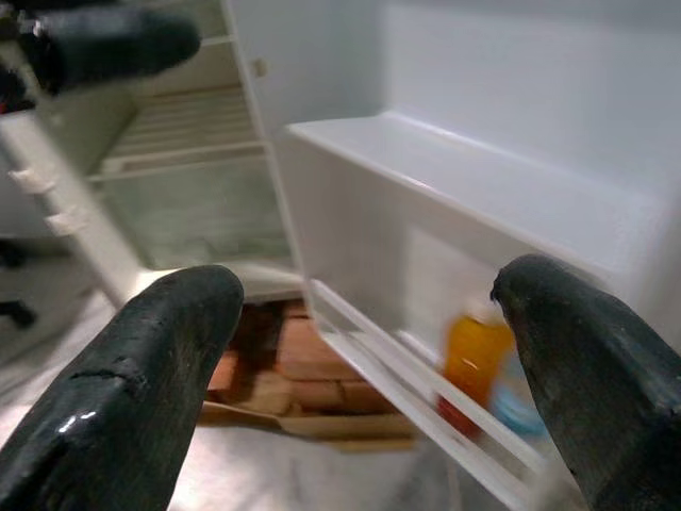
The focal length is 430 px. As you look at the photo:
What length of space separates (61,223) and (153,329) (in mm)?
666

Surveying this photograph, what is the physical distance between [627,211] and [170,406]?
0.875 feet

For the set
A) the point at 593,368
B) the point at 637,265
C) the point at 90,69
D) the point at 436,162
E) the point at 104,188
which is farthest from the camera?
the point at 104,188

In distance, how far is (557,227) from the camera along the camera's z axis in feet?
0.824

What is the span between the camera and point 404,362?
1.621 feet

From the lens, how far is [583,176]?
0.267 m

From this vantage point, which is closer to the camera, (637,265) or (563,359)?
(563,359)

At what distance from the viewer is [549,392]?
82mm

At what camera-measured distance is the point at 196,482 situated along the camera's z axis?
803mm

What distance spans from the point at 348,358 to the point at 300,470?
354 mm

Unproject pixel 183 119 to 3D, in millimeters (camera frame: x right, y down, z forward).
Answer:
(-304, -253, 819)

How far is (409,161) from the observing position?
1.093 ft

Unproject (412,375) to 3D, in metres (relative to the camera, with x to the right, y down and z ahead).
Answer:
(0.083, 0.144, 0.494)

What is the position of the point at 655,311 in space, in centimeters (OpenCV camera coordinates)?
(15.1, 2.9, 20.3)

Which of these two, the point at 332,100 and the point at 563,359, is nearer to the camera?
the point at 563,359

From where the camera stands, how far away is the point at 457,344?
41.5 centimetres

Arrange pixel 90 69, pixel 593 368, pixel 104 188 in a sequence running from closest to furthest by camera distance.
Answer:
pixel 593 368, pixel 90 69, pixel 104 188

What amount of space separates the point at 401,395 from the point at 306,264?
20.1cm

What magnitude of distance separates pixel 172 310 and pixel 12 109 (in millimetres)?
167

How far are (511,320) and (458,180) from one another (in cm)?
21.9

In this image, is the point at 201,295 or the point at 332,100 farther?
the point at 332,100

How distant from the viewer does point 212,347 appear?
8.7 cm

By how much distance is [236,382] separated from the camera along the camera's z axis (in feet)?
2.888
